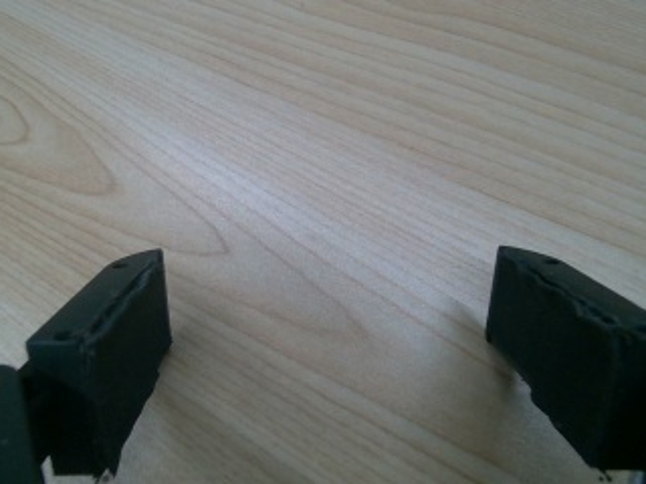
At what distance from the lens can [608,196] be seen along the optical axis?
0.130 m

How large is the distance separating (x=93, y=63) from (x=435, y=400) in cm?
15.0

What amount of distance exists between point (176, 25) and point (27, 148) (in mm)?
71

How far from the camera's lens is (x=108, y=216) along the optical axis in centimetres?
11.6

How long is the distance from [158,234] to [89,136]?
0.146 feet

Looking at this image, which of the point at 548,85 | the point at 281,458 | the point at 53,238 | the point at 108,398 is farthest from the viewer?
the point at 548,85

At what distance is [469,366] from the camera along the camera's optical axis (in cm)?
10.3

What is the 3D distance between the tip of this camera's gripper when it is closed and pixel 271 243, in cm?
1.6

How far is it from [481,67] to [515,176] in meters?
0.047

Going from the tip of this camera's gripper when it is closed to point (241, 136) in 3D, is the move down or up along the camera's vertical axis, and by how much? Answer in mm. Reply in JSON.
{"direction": "up", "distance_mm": 39}

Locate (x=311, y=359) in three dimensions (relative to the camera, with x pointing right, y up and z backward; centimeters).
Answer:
(-0.3, -2.7, -10.1)

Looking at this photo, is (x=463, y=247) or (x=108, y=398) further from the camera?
(x=463, y=247)

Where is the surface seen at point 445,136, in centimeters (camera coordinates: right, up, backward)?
(3.7, 3.3, -13.8)

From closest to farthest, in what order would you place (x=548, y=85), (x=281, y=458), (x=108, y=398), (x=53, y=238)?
(x=108, y=398), (x=281, y=458), (x=53, y=238), (x=548, y=85)

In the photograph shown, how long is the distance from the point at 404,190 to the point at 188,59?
0.290ft

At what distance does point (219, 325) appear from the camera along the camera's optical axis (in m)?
0.104

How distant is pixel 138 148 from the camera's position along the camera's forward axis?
12.9 cm

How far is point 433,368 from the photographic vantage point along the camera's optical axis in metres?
0.103

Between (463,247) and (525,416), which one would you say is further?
(463,247)

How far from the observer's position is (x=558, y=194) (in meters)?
0.129

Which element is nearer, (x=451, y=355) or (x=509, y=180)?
(x=451, y=355)

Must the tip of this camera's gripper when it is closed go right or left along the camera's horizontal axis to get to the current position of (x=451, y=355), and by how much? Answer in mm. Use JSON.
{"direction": "right", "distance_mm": 29}

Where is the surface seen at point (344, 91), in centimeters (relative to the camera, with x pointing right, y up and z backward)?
(0.7, 5.0, -14.5)

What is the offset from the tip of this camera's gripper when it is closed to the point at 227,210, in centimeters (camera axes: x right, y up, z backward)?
(-2.7, 1.5, -0.7)

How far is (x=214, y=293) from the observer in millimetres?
108

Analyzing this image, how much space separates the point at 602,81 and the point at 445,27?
0.056 metres

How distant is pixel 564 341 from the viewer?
71 mm
